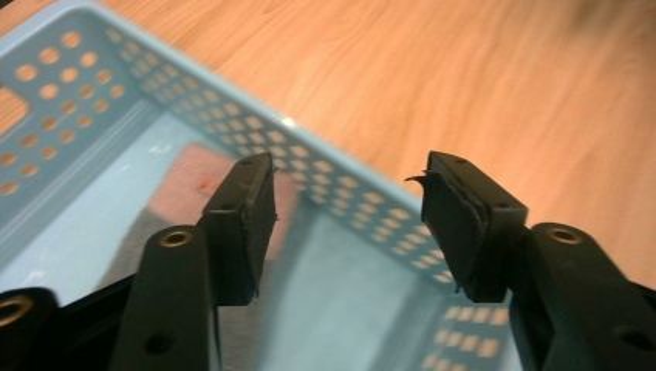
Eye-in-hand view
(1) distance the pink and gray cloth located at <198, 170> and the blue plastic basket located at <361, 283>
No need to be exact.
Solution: About 14 centimetres.
